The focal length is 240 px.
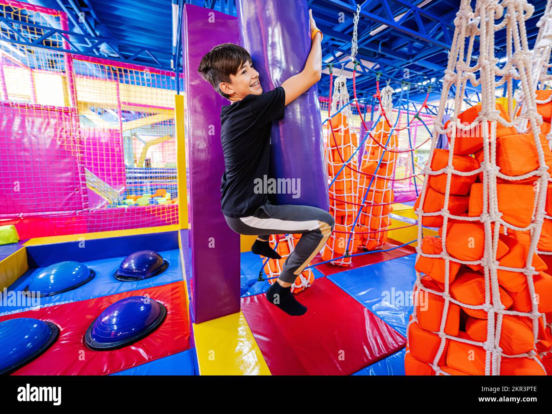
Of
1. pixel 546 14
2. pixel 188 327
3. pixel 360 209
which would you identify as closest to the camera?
pixel 546 14

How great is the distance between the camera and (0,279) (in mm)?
2434

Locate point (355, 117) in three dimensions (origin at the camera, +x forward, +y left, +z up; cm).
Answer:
(1074, -355, 403)

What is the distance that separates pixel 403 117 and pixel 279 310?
1257 centimetres

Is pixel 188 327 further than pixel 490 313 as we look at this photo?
Yes

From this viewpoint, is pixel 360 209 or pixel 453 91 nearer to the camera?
pixel 360 209

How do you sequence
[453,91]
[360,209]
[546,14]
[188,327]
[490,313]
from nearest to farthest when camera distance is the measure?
[490,313] → [546,14] → [188,327] → [360,209] → [453,91]

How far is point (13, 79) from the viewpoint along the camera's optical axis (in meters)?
4.77

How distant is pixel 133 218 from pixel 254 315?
128 inches

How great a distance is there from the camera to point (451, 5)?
4.33 m

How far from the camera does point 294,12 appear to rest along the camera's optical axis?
1.04 meters

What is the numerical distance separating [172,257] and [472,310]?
11.3 feet

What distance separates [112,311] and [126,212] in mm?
2662

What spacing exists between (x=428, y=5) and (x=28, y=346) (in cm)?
696

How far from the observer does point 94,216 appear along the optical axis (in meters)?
3.97

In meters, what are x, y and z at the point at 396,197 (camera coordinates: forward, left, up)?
(7.87, -3.96, 0.32)

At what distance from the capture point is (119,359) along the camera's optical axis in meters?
1.69

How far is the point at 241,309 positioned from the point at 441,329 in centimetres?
153

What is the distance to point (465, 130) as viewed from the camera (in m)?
1.08

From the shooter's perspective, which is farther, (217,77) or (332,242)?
(332,242)

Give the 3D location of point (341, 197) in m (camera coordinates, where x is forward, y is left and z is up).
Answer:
(3.20, -0.88, 0.12)

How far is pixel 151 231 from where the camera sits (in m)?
3.72

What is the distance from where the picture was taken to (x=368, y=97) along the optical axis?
9.72 metres
